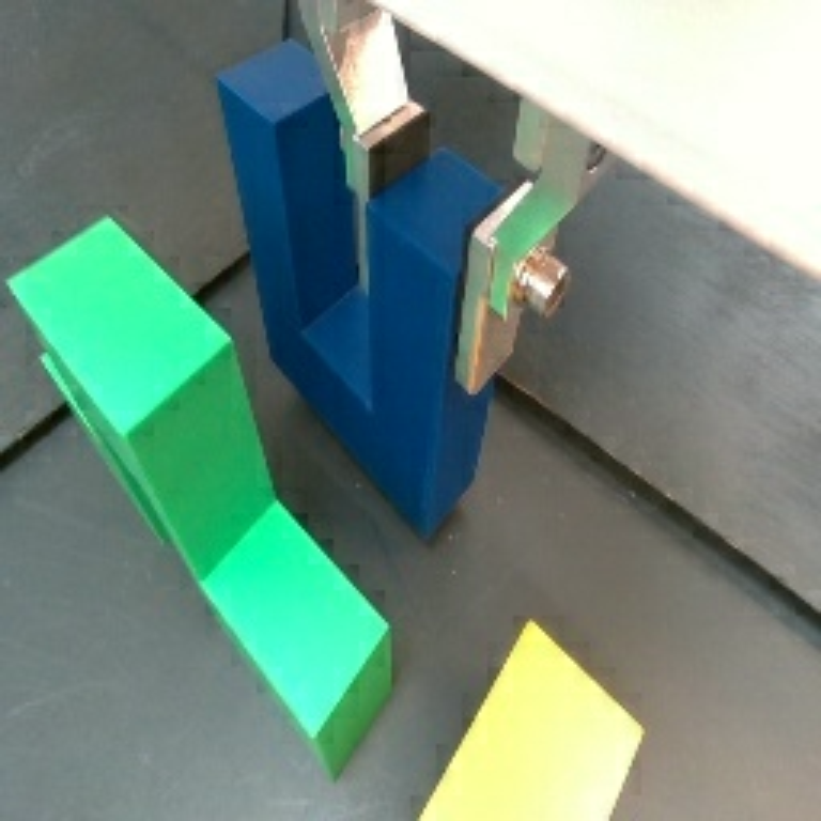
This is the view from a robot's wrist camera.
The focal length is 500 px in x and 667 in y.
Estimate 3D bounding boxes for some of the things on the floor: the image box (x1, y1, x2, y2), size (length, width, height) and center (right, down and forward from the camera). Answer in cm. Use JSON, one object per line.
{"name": "green block", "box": [10, 218, 391, 776], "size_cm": [10.9, 3.1, 10.0], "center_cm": [-5.6, 2.7, 15.3]}

